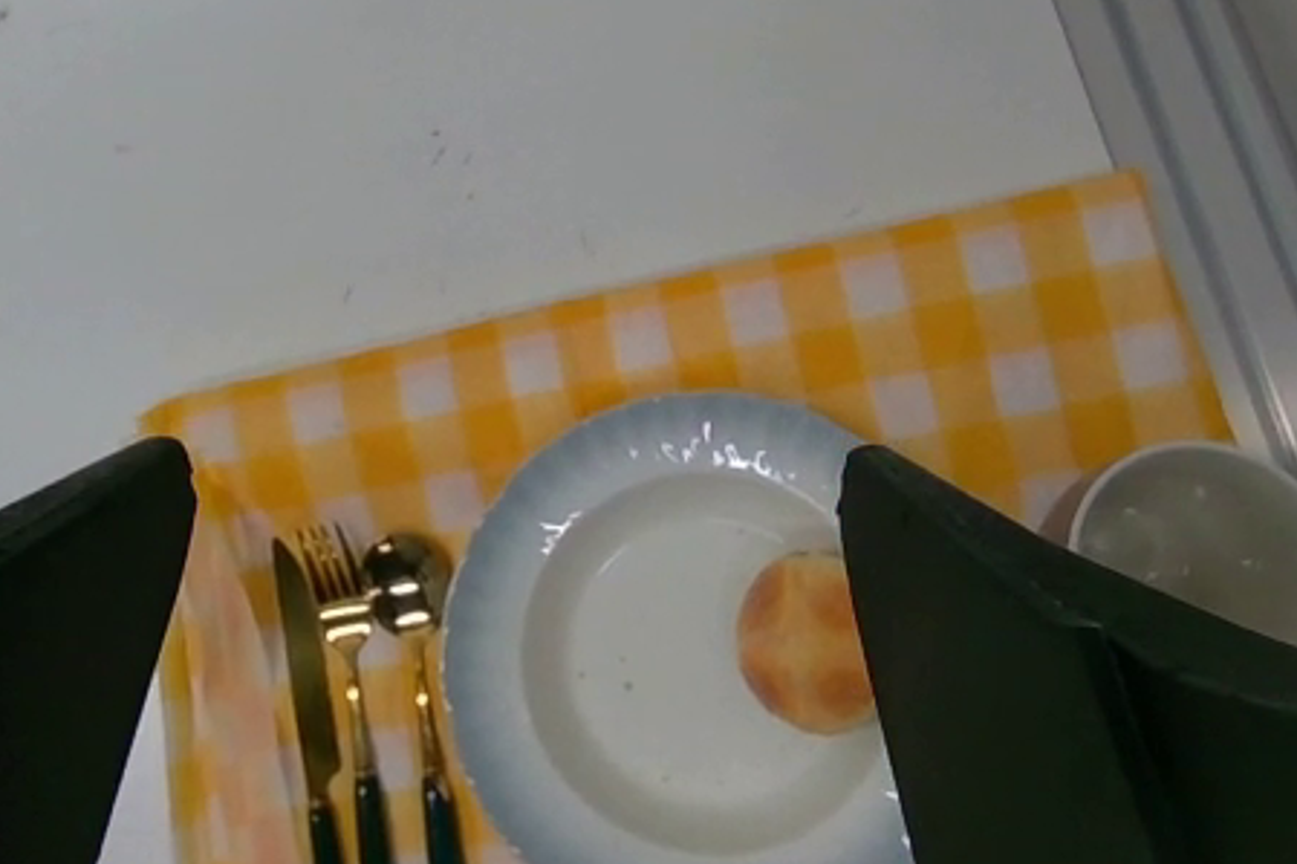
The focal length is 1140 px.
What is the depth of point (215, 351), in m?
0.545
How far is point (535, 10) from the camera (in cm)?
55.7
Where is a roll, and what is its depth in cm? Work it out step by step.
Location: (804, 640)
Endpoints: (780, 558), (817, 733)
Apparent size = √((817 - 780)² + (733 - 558)²) = 179 px
Real size ≈ 6.5 cm
Distance from the camera = focal length · real size / apparent size = 1140 · 6.5 / 179 = 41.4 cm
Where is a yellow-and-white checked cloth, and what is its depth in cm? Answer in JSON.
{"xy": [905, 301], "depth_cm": 47.4}
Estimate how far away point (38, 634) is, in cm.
10.9
